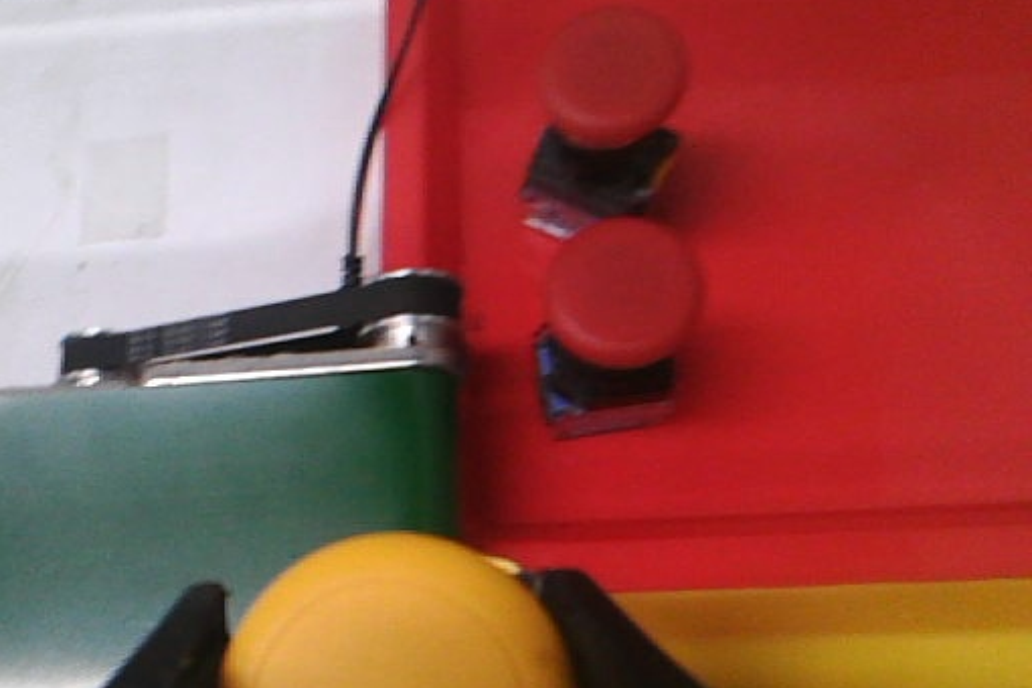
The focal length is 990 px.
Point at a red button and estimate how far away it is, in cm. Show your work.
Position in the image: (616, 63)
Opposite edges: (542, 87), (686, 66)
Apparent size = sqrt((686 - 542)**2 + (87 - 66)**2) = 146 px
Actual size ~ 3.6 cm
Depth = focal length * actual size / apparent size = 990 * 3.6 / 146 = 24.4 cm
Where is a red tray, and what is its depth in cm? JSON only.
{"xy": [844, 442], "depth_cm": 29.3}
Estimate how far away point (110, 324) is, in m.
0.34
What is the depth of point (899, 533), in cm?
25.3
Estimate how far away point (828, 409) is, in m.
0.30
